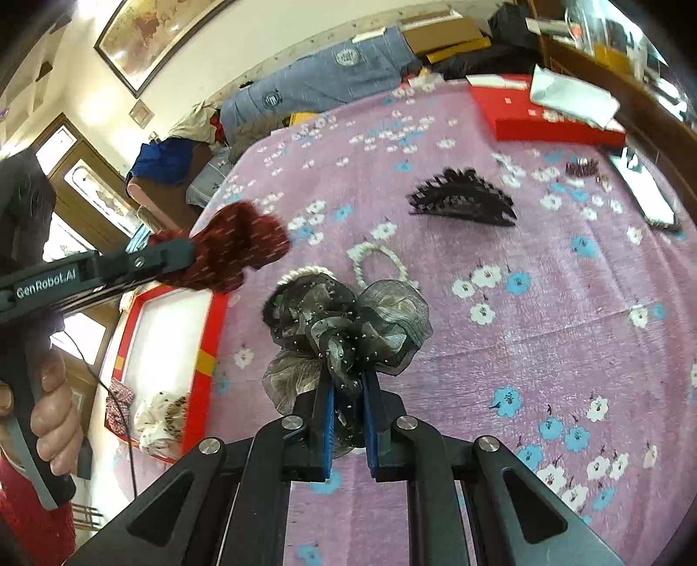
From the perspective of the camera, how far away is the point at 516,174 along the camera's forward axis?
240 millimetres

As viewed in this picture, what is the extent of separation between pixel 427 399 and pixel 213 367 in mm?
238

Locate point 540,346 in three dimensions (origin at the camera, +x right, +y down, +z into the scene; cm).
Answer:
(14.7, 3.5, 16.0)

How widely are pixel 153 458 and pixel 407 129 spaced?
0.631 metres

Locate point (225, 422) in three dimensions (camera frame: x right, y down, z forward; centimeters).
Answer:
(-12.5, 12.9, 24.1)

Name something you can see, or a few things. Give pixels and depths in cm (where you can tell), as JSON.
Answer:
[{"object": "pearl bracelet", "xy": [377, 261]}, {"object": "grey gauze scrunchie", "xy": [348, 327], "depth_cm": 12.0}, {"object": "small brooch", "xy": [581, 168]}, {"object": "red tray", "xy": [209, 343], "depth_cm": 28.3}]

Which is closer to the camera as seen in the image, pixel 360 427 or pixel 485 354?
pixel 360 427

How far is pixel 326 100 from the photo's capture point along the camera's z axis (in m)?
1.236

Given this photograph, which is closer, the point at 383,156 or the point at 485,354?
the point at 485,354

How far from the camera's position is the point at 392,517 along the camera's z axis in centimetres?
14.3

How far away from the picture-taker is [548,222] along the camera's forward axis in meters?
0.199

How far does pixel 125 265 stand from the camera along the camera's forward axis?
0.333ft

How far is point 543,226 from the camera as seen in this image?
0.200 metres

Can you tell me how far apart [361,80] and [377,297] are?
5.073 feet

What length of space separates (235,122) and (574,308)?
2.080 metres

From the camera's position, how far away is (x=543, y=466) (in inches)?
4.66

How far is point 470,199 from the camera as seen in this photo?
0.221 m

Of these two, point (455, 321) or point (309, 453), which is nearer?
point (309, 453)
